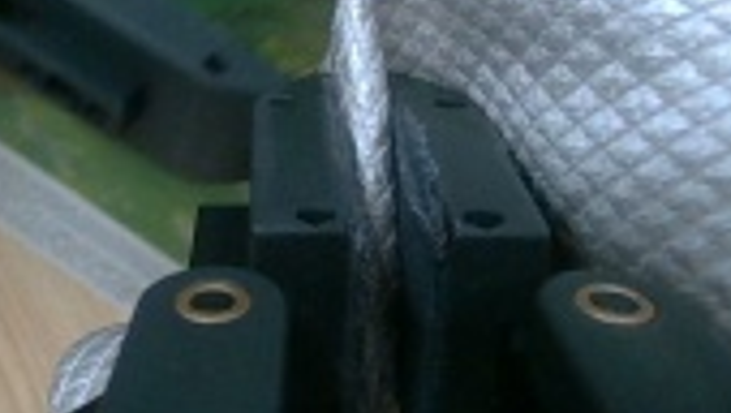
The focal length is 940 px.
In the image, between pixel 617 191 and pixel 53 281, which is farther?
pixel 53 281

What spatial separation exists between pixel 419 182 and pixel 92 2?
0.070 metres

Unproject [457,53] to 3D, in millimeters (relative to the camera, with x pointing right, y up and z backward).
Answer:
(10, 18, -107)

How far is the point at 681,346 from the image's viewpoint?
70 millimetres

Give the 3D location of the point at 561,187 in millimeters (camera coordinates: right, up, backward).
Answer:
(20, 2, -101)

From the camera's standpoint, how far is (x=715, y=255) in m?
0.096

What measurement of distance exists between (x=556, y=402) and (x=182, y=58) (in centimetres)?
8.6

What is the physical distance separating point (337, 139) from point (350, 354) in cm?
2.2

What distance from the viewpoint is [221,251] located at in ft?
0.294

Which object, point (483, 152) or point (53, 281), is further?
point (53, 281)

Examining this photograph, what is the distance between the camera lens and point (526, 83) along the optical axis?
0.102m

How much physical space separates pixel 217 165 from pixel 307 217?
70mm

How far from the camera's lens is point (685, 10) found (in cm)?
9.5

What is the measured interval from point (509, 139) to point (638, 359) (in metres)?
0.040

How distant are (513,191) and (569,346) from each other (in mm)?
18

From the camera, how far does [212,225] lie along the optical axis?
0.093 m

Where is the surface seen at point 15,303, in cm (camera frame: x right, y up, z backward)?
(-9.3, -2.6, -24.3)

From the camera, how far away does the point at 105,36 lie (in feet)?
0.448

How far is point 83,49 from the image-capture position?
13.8cm

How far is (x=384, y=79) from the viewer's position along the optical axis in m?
0.105
